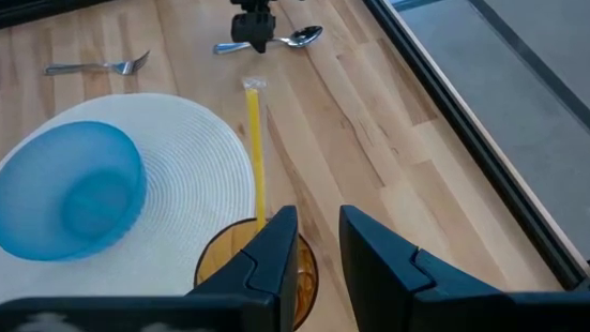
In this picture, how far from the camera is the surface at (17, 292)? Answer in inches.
15.5 in

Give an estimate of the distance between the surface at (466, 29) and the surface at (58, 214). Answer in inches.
73.5 in

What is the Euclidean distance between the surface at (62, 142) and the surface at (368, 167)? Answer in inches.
15.4 in

